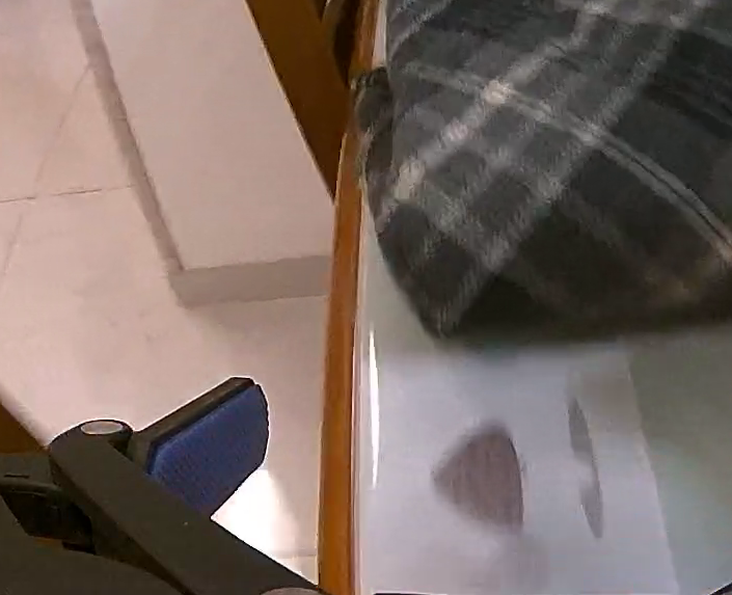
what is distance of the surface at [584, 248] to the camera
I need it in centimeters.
Approx. 23.6 centimeters
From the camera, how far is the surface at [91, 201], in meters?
Approx. 1.587 meters
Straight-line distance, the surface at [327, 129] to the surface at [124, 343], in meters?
Approx. 0.970 meters
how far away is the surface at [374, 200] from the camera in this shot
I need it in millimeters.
Approx. 254 millimeters
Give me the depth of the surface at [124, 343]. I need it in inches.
Approx. 52.4 inches
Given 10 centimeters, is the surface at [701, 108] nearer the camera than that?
No
